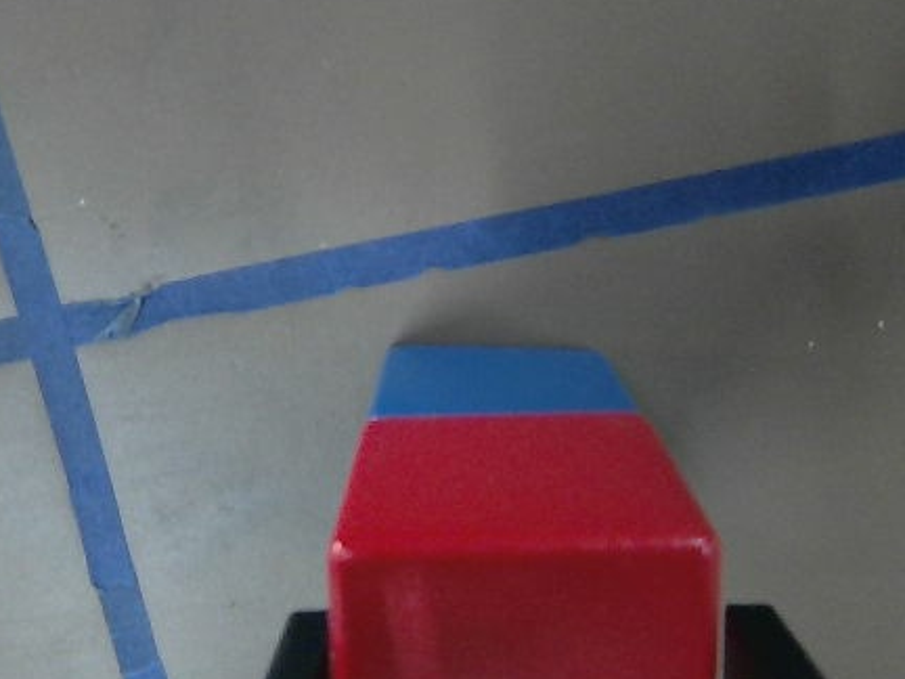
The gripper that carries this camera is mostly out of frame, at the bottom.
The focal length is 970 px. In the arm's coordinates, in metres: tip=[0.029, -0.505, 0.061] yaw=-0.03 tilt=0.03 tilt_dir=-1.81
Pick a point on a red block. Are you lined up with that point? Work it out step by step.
Red block: at (524, 560)
Spot straight below the gripper: (528, 654)
Gap right in the picture ~ -0.003 m
Gap up in the picture ~ 0.031 m
Picture right, in the arm's axes = (cos(yaw), sin(yaw)) = (cos(-0.03), sin(-0.03)) = (1.000, -0.030)
Picture up, in the arm's axes = (-sin(yaw), cos(yaw)) = (0.030, 1.000)
Move = gap right * picture right + gap up * picture up = -0.003 * (1.000, -0.030) + 0.031 * (0.030, 1.000) = (-0.002, 0.031) m
Target = tip + move = (0.029, -0.505) + (-0.002, 0.031) = (0.027, -0.474) m
Distance to move = sqrt((-0.002)**2 + 0.031**2) = 0.031 m
Lined up (within 0.02 m)? 0.031 >= 0.02, so no
